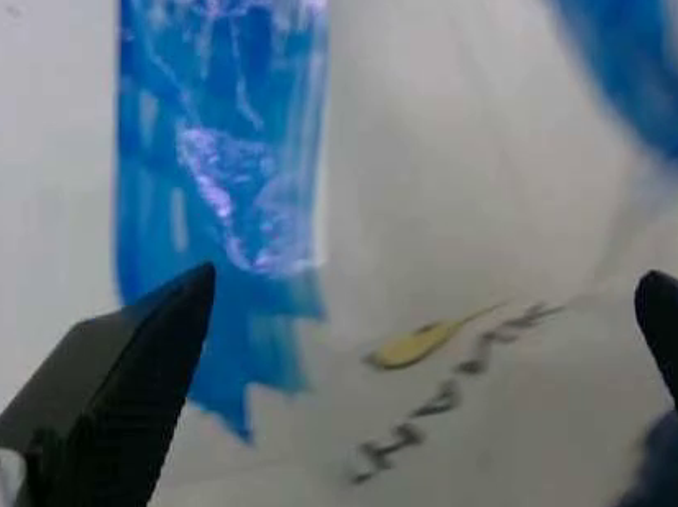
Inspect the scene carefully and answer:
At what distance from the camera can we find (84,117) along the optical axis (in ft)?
0.806

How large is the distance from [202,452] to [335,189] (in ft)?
0.488

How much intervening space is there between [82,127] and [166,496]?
16.8 centimetres

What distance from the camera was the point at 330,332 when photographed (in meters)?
0.361

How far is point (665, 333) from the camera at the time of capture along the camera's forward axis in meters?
0.104

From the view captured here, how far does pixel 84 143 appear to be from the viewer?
248 mm

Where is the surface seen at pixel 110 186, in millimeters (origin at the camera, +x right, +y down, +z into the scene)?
(-105, -23, 257)

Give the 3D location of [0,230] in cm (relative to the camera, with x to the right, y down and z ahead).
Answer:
(-14.5, -0.7, 24.0)

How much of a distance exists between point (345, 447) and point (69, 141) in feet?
0.705

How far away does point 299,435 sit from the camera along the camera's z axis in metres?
0.362

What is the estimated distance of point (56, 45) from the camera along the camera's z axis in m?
0.233

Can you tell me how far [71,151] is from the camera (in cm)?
24.6

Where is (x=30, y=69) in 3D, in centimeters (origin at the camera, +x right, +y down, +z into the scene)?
(-12.7, -5.6, 23.1)

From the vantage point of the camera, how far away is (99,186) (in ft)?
0.835

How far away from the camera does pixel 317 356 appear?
0.360 metres
